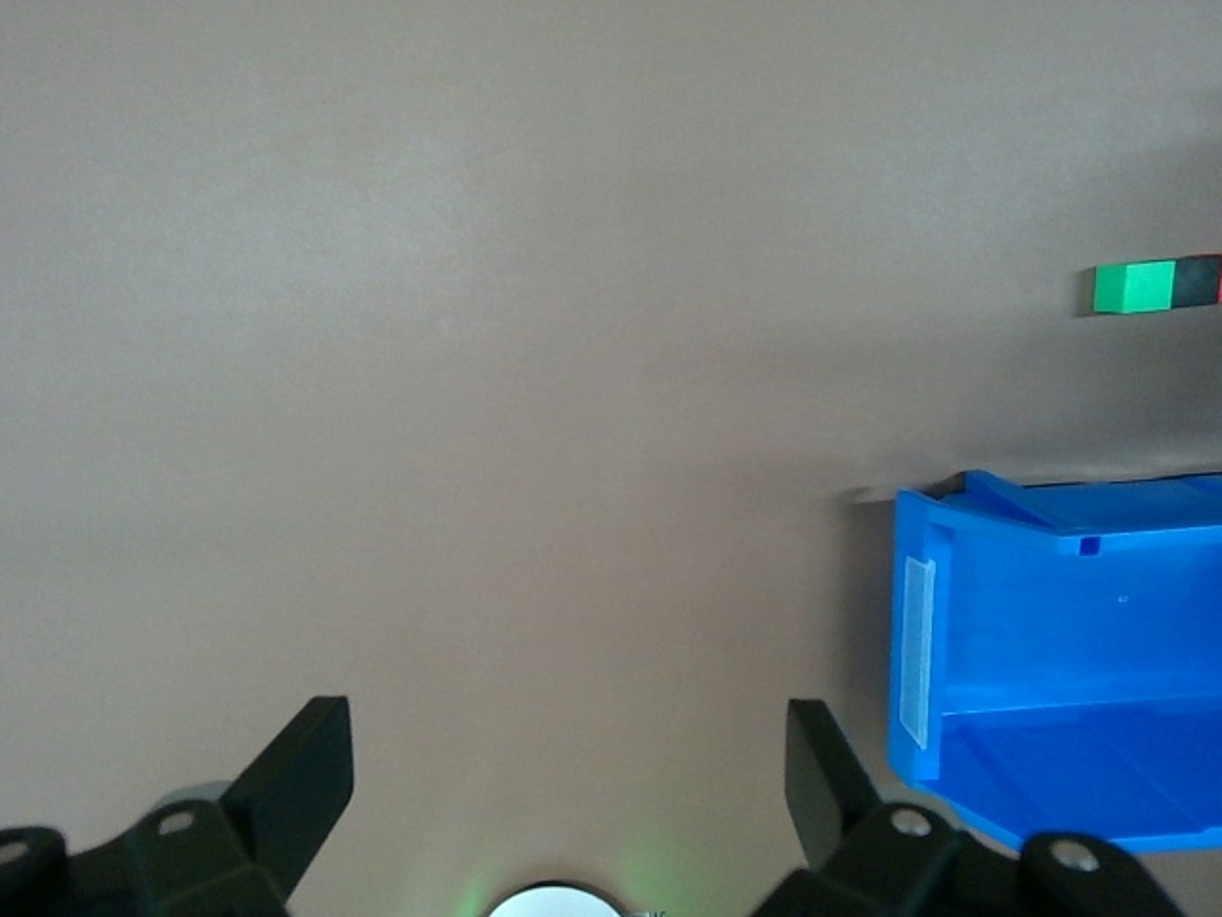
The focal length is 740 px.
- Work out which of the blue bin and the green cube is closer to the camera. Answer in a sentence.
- Comparing the blue bin with the green cube, the nearer to the camera is the green cube.
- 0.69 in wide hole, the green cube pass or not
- no
